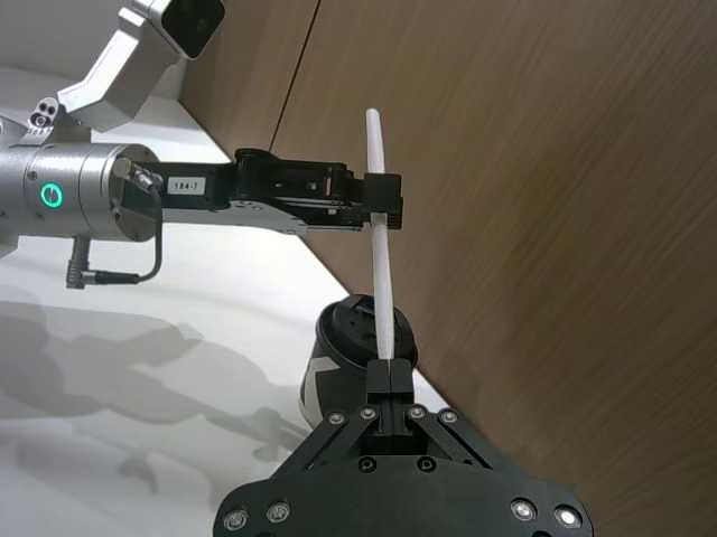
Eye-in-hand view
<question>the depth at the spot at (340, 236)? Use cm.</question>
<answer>60.1</answer>
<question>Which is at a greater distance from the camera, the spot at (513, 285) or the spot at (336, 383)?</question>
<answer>spot at (513, 285)</answer>
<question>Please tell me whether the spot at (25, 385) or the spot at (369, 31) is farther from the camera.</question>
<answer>spot at (369, 31)</answer>
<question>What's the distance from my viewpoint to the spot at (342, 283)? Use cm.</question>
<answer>60.1</answer>
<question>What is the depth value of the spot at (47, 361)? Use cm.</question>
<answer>34.2</answer>
